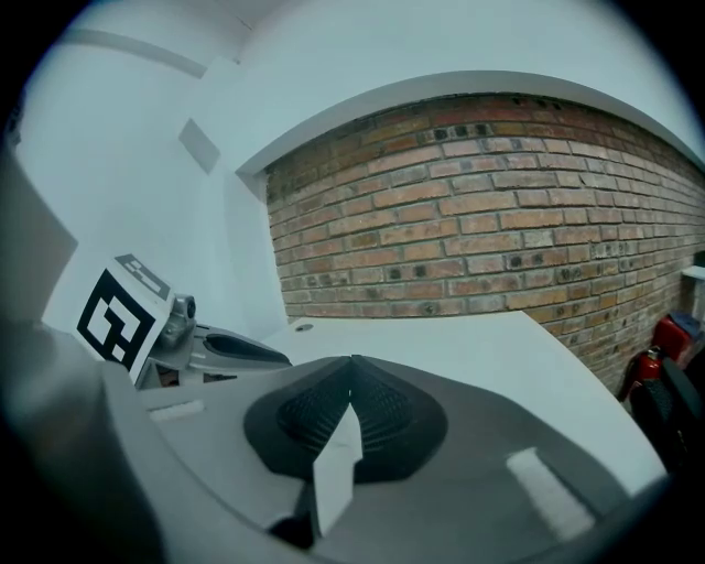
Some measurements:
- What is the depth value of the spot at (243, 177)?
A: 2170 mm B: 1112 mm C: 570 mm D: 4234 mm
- C
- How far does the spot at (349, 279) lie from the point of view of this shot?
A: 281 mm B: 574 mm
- B
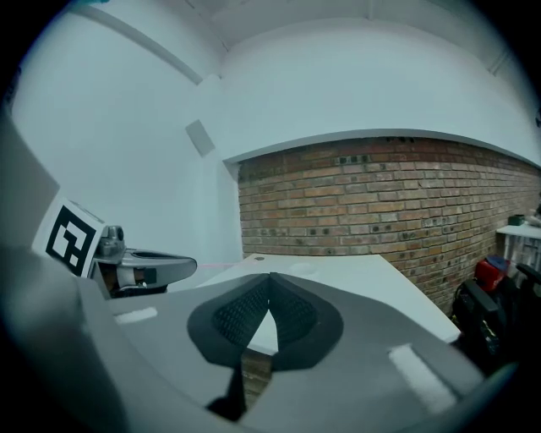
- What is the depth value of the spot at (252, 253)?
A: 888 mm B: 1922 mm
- A
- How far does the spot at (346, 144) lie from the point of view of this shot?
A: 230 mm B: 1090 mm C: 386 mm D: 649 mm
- D
